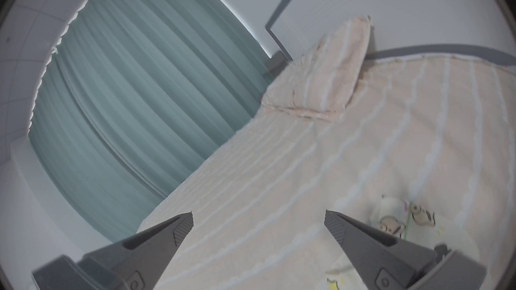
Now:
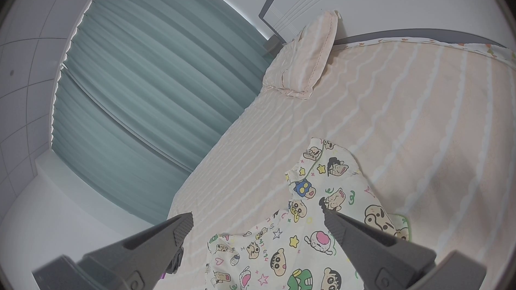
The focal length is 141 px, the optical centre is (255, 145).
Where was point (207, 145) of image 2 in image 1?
[187, 169]
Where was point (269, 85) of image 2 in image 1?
[270, 105]
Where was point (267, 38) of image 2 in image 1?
[269, 55]
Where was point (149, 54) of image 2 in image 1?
[138, 55]
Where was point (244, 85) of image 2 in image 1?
[238, 105]
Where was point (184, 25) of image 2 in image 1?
[182, 29]
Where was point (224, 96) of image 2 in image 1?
[214, 114]
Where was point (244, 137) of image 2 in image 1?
[233, 169]
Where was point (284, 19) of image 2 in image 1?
[296, 30]
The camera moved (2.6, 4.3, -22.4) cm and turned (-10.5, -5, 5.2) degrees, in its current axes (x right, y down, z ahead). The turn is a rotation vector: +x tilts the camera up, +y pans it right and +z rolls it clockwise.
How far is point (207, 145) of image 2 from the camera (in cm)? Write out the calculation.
Match in image 1: (187, 169)
Lens distortion: small
Without the rotation = (187, 169) rotated by (10.5, 5, -5.2) degrees = (204, 148)
Shift in x = 204 - 207 = -3 px, too small to triangulate
Depth ≈ 160.6 cm
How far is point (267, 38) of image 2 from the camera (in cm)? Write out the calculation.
Match in image 1: (269, 55)
Lens distortion: too large to triangulate
Depth ≈ 119.7 cm
